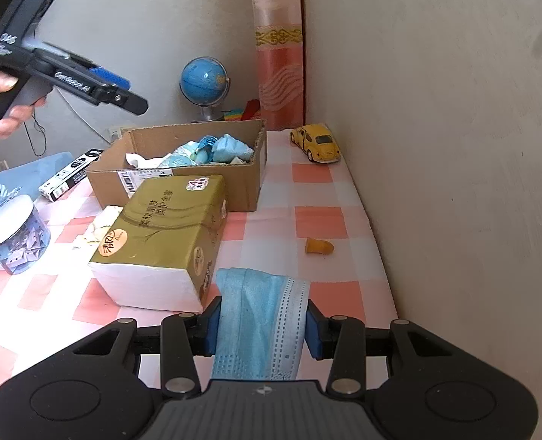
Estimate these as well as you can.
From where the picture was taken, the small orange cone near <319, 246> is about 0.270 metres away.
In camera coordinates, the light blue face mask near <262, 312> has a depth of 0.120 metres.
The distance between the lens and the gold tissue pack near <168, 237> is 0.214 metres.
